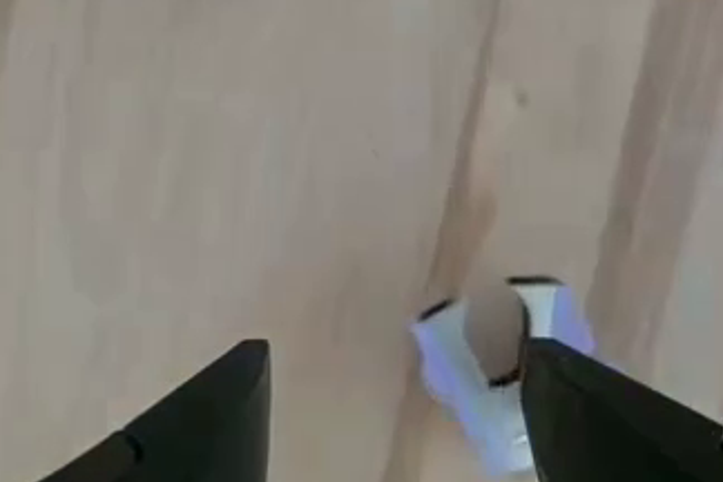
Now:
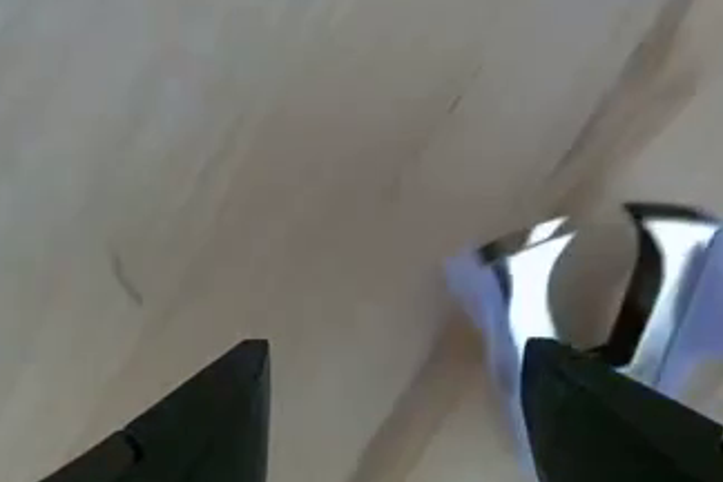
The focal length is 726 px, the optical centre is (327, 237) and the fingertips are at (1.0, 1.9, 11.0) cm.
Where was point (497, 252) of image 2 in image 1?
[432, 315]
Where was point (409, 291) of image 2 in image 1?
[382, 349]
